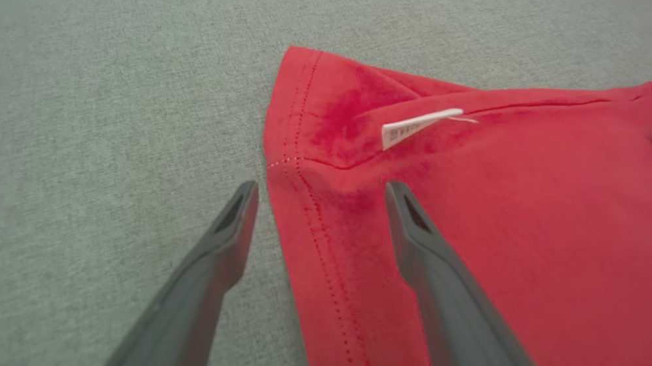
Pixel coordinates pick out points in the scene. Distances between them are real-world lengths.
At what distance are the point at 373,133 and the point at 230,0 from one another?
0.421 feet

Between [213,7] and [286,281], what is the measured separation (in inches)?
6.25

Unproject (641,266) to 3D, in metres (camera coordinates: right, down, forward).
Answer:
(0.121, 0.032, 0.124)

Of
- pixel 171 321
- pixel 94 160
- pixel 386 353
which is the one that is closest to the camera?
pixel 171 321

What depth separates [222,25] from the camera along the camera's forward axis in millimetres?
169

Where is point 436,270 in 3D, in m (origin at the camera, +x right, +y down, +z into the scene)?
(0.025, 0.020, 0.075)

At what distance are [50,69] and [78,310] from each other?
0.118 m

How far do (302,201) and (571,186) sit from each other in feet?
0.361

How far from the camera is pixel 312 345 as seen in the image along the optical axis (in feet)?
0.347

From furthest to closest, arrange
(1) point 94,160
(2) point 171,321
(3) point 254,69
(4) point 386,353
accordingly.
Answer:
(3) point 254,69, (1) point 94,160, (4) point 386,353, (2) point 171,321

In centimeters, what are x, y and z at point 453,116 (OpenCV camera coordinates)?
(5.3, -2.8, 13.3)

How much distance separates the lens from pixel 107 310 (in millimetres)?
105

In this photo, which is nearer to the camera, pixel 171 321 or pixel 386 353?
pixel 171 321

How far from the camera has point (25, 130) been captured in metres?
0.128

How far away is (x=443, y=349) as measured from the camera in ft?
0.214

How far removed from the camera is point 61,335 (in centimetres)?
10.1

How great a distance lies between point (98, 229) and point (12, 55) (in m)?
0.117

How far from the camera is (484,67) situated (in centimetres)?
17.5

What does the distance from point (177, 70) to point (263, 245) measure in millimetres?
97

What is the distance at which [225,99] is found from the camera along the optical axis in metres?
0.145

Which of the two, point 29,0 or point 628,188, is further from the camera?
point 29,0

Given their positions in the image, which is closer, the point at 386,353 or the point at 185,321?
the point at 185,321

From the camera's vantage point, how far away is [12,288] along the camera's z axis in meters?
0.104
